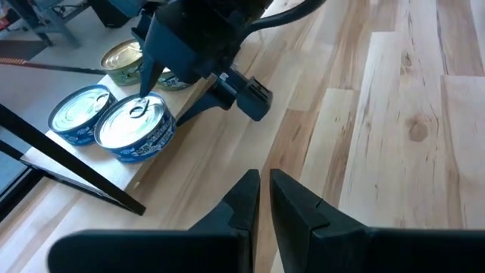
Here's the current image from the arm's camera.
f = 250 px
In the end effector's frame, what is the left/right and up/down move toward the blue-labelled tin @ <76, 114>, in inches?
Left 8.9 inches, then down 0.8 inches.
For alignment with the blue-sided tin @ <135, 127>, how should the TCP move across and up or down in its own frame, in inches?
Left 5.1 inches, then down 1.0 inches.
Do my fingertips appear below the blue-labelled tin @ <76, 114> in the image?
Yes.
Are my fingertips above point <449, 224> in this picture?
Yes.
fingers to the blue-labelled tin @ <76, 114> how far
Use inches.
Around 12.0 inches.
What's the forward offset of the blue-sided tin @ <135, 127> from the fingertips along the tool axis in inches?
Around 6.3 inches.
